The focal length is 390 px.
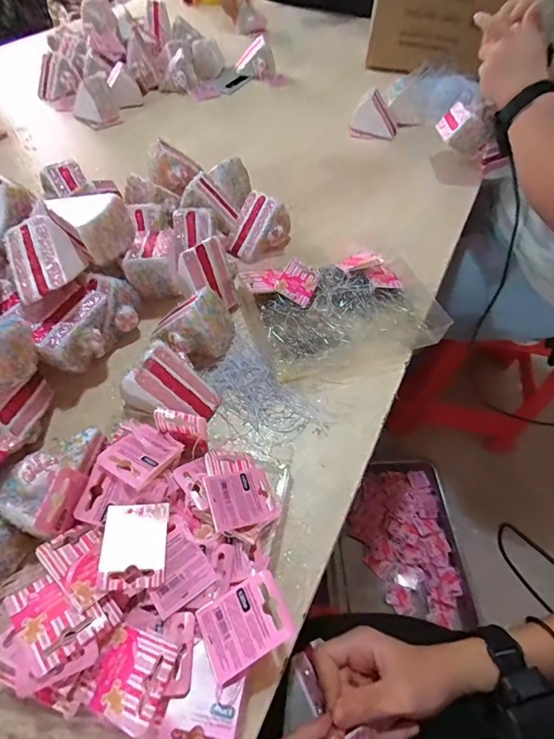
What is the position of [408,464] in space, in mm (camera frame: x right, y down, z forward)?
(363, 263, 1068)

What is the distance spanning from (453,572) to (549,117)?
0.905 metres

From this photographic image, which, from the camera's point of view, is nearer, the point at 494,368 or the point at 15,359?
the point at 15,359

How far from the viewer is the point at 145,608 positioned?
27.9 cm

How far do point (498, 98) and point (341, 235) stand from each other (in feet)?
1.030

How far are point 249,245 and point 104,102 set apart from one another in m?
0.468

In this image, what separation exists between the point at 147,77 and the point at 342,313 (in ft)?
2.392

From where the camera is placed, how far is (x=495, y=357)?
1.044m

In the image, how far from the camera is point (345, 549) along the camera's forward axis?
3.115ft

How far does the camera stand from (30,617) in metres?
0.250

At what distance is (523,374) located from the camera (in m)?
1.042

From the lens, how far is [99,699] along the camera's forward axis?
0.790ft

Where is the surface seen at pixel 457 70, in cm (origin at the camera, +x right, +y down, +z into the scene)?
(38.2, -63.3, 82.0)

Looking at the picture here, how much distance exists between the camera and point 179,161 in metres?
0.597

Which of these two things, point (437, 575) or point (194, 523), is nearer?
point (194, 523)

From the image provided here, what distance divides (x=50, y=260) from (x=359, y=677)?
0.454m

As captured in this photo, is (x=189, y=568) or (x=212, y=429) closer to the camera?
(x=189, y=568)

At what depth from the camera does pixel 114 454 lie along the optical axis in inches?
12.16

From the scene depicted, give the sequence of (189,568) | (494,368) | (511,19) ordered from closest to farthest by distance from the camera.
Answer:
(189,568) < (511,19) < (494,368)

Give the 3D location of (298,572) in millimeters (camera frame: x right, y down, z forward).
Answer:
(18, 166, 316)

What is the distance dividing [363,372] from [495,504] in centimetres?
112.2

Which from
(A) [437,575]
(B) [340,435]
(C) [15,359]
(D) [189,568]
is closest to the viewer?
(D) [189,568]

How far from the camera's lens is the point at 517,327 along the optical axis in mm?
711
